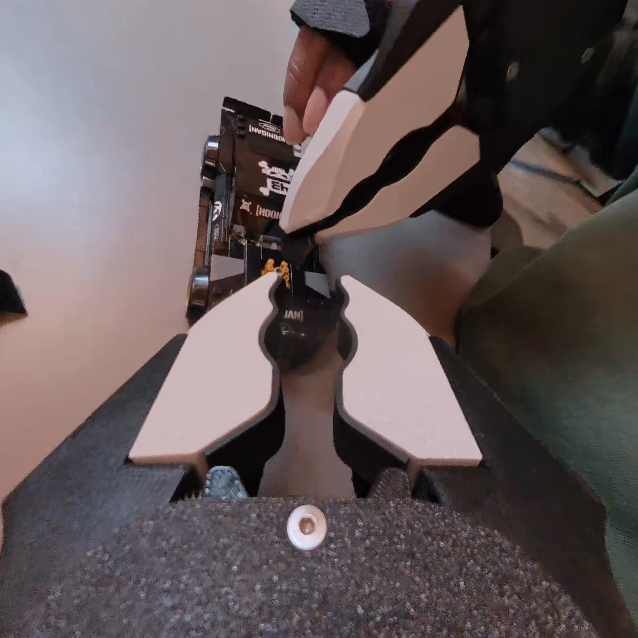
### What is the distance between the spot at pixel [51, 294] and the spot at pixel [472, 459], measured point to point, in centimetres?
17.7

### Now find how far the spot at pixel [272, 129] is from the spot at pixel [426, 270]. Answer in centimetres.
16.2

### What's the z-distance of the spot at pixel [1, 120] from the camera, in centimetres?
16.5

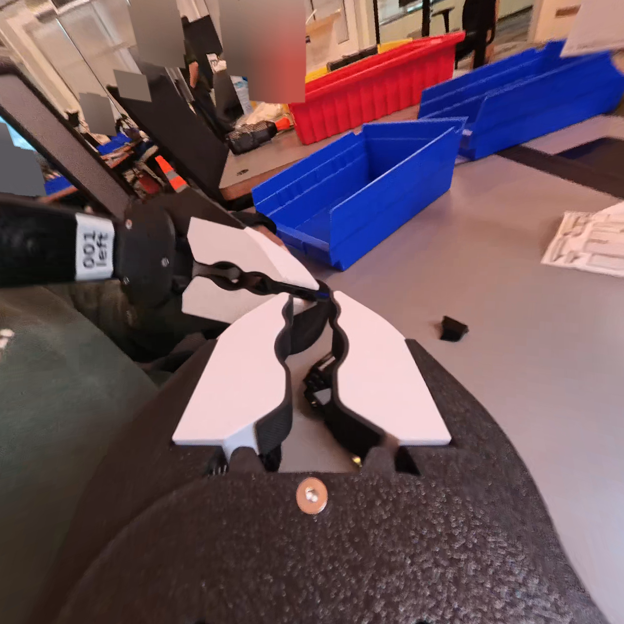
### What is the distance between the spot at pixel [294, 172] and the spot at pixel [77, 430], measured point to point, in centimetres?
47.2

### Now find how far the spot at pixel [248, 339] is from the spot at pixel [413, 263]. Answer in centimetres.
31.9

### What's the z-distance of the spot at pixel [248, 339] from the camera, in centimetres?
9.5

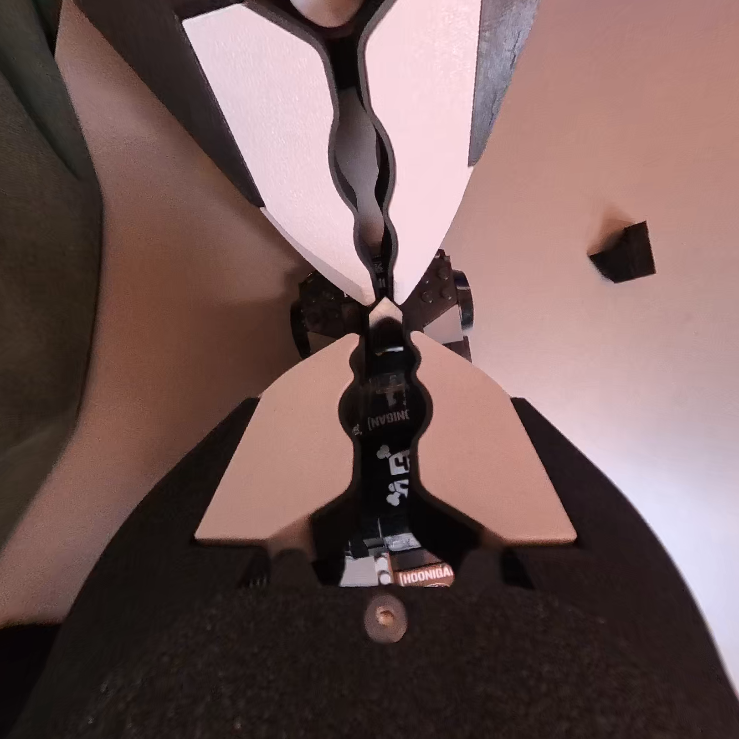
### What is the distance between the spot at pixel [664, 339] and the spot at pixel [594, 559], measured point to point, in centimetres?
16.6

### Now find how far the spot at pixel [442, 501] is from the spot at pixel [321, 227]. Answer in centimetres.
8.3

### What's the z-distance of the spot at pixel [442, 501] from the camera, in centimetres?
6.9

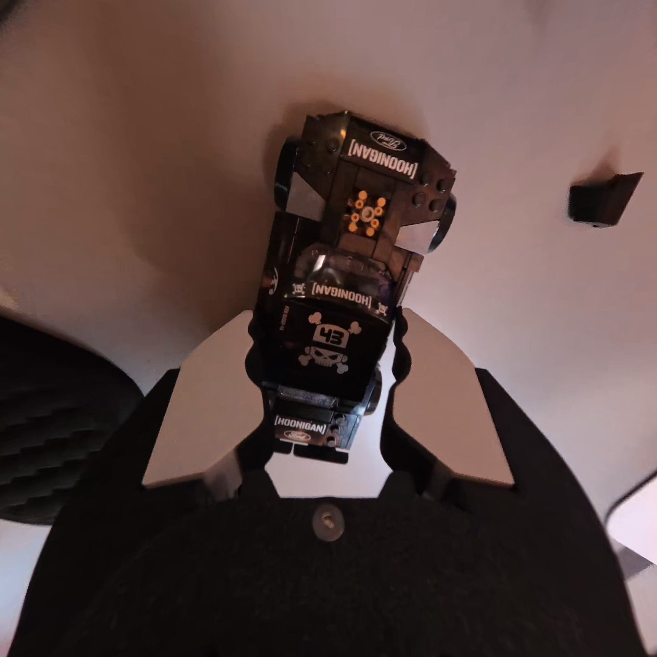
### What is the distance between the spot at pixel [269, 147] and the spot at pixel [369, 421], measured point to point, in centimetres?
16.8

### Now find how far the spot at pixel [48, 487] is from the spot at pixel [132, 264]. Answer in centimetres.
14.3

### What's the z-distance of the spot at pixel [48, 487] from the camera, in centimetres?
16.2

